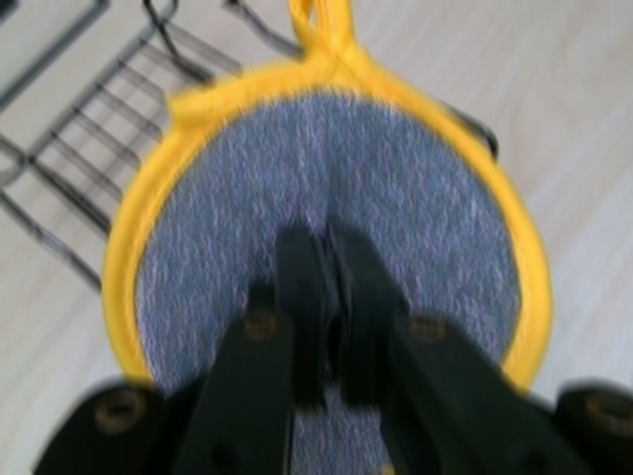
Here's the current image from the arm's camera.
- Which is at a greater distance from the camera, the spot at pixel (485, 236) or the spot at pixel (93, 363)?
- The spot at pixel (93, 363).
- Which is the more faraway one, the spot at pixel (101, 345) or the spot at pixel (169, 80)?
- The spot at pixel (169, 80).
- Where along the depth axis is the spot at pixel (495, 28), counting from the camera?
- 0.252 m.
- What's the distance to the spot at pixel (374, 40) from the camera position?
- 0.257 m.
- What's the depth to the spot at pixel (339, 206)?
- 0.120 m.
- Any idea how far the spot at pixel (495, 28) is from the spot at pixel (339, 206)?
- 0.196 m.
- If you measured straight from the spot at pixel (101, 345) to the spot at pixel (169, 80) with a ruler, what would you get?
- 0.165 m.
